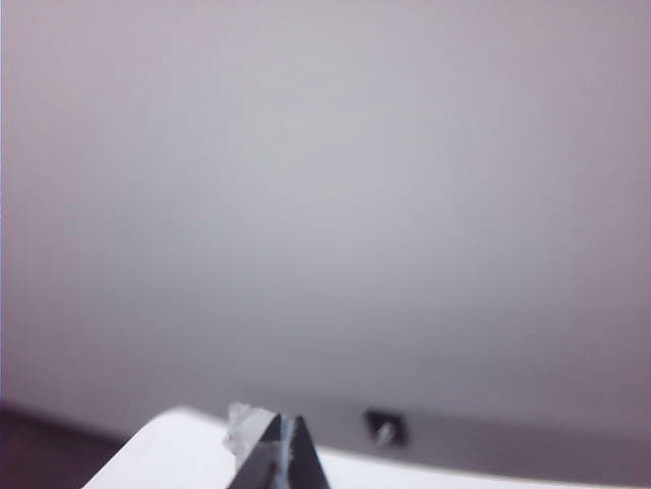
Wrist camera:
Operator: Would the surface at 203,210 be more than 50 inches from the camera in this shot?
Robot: Nope
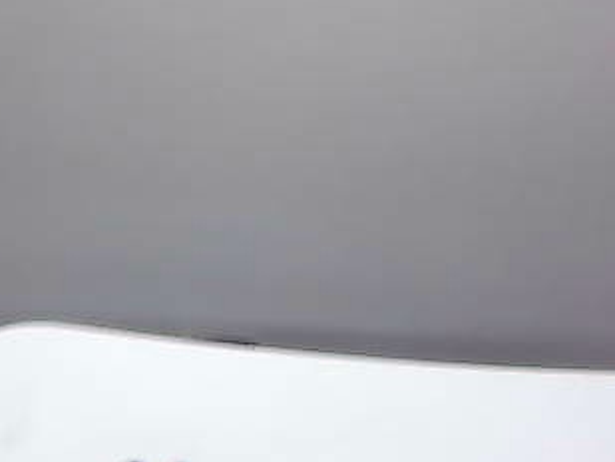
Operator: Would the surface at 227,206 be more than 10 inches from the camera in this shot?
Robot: Yep
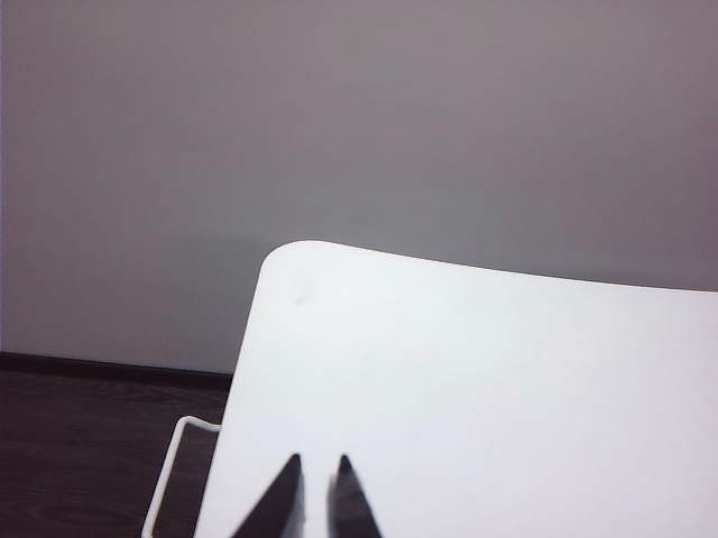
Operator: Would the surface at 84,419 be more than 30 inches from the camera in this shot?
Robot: Yep
